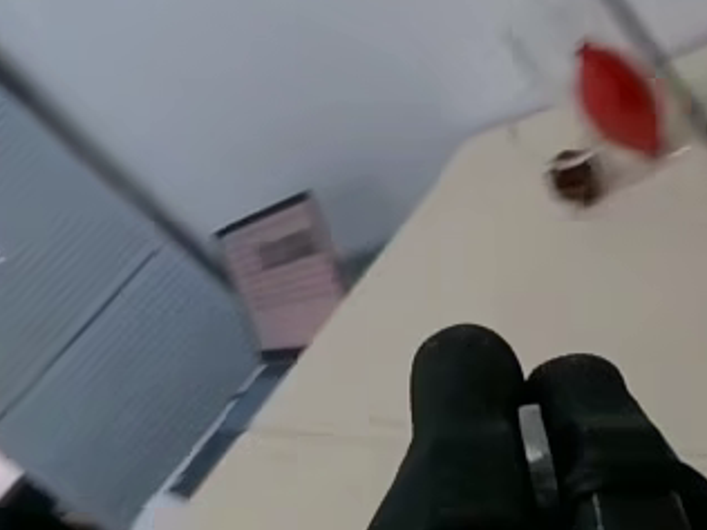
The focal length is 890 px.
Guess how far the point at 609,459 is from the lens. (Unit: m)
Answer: about 0.070 m
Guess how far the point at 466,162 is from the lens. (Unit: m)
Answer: about 0.873 m
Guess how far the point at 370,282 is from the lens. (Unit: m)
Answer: about 0.816 m
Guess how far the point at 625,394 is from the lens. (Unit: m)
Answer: about 0.087 m
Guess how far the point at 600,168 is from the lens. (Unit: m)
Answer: about 0.610 m
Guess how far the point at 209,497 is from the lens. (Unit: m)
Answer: about 0.721 m
